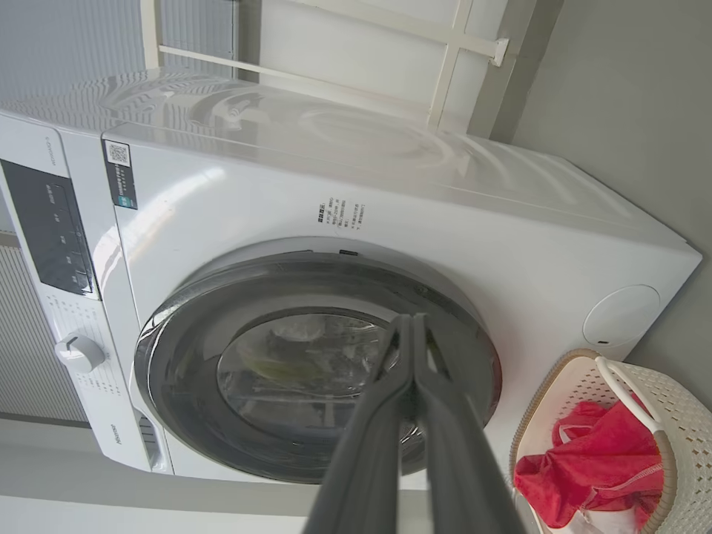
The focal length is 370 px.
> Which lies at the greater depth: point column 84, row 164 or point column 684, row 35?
point column 684, row 35
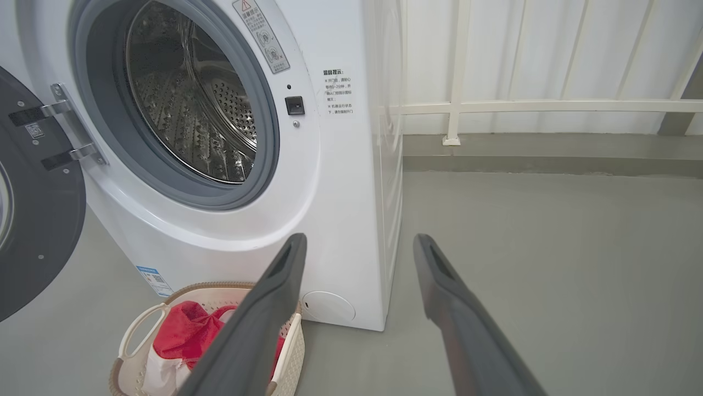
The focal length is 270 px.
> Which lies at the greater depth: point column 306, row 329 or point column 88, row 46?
point column 306, row 329
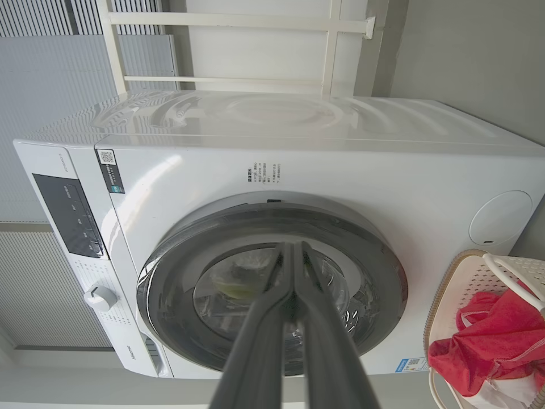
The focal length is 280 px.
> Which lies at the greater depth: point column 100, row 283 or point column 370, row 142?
point column 100, row 283
